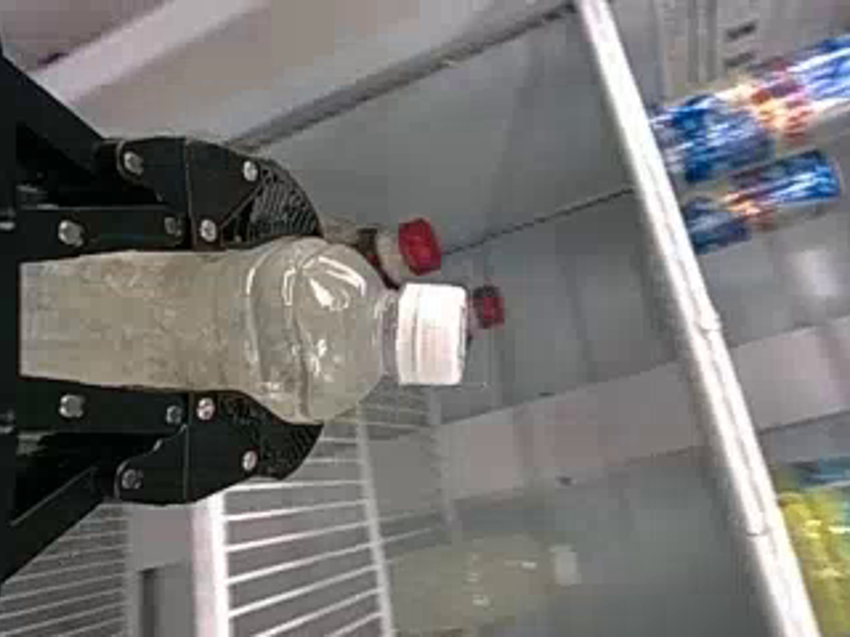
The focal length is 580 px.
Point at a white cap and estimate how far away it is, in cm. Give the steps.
Location: (434, 303)
Endpoints: (431, 285), (431, 383)
Span in pixels = 383 - 285 = 98 px
True span ≈ 2.7 cm
Distance from the camera = focal length × true span / span in pixels = 580 × 2.7 / 98 = 16.0 cm
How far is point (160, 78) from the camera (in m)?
0.363
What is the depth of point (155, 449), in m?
0.129
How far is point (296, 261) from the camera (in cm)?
14.7
